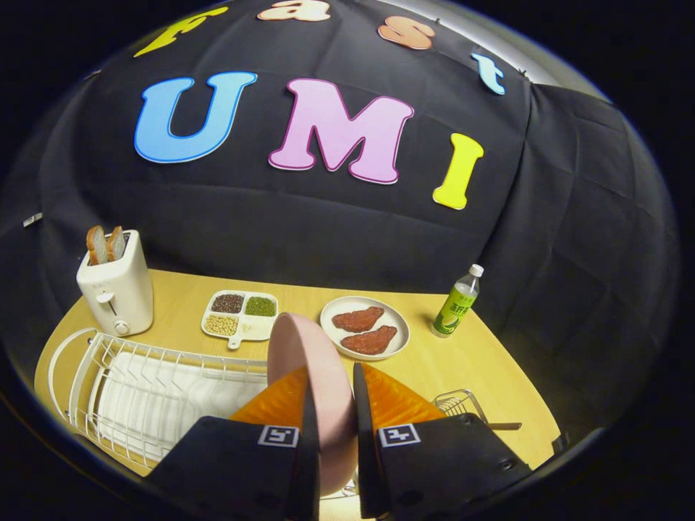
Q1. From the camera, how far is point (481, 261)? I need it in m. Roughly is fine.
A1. 0.93

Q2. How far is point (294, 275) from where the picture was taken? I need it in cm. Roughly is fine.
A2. 65

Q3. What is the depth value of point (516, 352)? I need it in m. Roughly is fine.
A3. 0.72

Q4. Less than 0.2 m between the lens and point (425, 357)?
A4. no

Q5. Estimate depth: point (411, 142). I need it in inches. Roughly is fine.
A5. 22

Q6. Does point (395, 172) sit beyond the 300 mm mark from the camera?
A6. yes

